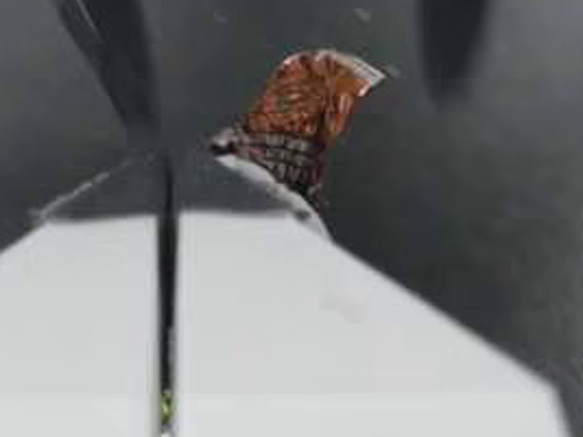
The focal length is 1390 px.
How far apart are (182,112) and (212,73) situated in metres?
0.017

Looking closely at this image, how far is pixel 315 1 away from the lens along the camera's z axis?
43.0cm

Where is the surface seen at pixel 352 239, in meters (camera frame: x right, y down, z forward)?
(0.016, 0.006, 0.377)

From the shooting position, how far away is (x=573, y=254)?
0.370 m

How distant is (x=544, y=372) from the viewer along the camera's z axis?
13.84 inches

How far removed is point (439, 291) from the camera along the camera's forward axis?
366 millimetres

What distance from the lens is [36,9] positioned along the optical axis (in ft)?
1.430

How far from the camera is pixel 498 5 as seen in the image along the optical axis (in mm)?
423

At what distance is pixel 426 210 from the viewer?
0.382 metres

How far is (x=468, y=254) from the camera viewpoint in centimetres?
37.2

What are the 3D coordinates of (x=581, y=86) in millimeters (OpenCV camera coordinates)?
(82, -37, 403)

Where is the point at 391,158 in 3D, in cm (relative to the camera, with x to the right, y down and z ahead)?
(2.8, -1.7, 39.2)

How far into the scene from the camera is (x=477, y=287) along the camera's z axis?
0.366 m
